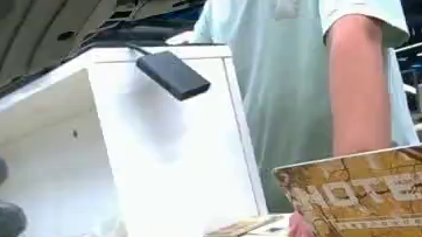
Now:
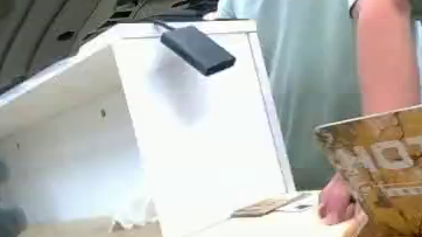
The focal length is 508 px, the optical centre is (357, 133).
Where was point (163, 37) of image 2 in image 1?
[139, 62]
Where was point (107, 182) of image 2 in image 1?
[77, 203]
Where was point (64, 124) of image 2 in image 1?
[34, 143]
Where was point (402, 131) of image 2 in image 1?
[348, 174]
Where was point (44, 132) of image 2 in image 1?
[13, 151]
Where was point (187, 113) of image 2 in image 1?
[160, 136]
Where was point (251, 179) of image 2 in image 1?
[223, 201]
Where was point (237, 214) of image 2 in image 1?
out of view
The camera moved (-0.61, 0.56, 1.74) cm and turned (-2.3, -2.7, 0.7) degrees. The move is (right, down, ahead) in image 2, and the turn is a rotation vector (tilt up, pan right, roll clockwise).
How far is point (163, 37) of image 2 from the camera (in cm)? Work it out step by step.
In image 1: (139, 62)
Lens distortion: small
With the camera's turn undone = (139, 62) rotated by (2.3, 2.7, -0.7) degrees = (165, 45)
Shift in y = 45 - 37 = 8 px, too small to triangulate
Estimated depth ≈ 54.9 cm
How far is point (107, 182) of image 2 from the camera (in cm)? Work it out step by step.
In image 1: (77, 203)
Lens distortion: small
With the camera's turn undone = (77, 203) rotated by (2.3, 2.7, -0.7) degrees = (109, 184)
Shift in x = 109 - 107 = 2 px, too small to triangulate
Estimated depth ≈ 104.3 cm
